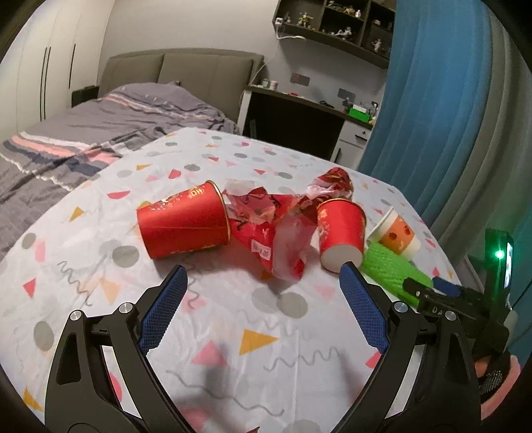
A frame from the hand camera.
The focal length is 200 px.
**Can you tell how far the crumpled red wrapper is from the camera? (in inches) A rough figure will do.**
Maybe 7 in.

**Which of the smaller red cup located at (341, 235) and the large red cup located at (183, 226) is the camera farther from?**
It would be the smaller red cup.

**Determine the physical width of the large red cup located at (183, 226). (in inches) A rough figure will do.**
Around 2 in across.

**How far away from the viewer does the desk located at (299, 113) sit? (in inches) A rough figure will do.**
About 54 in.

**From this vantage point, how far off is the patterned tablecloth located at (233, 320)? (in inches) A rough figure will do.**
It's about 6 in away.

